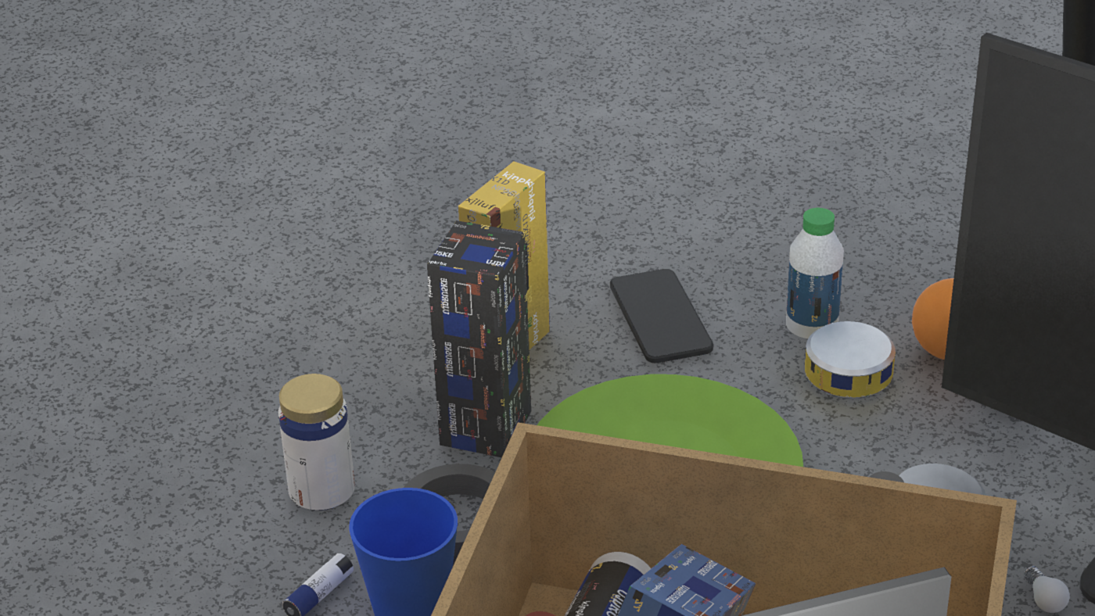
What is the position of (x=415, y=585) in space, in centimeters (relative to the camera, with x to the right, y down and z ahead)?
(-10.7, 22.7, 168.0)

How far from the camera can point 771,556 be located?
1.675m

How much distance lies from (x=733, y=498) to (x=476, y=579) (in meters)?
0.223

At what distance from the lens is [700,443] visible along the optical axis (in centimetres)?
190.9

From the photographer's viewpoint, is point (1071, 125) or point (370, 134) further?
point (370, 134)

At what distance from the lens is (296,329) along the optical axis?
207.5cm

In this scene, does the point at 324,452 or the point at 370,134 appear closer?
the point at 324,452

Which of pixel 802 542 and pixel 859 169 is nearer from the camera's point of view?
pixel 802 542

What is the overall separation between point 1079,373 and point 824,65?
842mm

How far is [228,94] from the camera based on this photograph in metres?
2.460

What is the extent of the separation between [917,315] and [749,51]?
62.7cm

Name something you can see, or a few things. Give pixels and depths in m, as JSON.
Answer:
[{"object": "battery", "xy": [318, 585], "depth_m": 1.746}, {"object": "bottle", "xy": [814, 274], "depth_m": 1.996}]

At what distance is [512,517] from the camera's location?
5.455 feet

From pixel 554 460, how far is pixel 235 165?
0.798 meters

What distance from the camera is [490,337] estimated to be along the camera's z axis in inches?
71.84

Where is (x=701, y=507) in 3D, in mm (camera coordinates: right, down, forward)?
(124, 161, 1665)

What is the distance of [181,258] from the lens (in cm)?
218.2

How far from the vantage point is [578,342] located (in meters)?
2.046
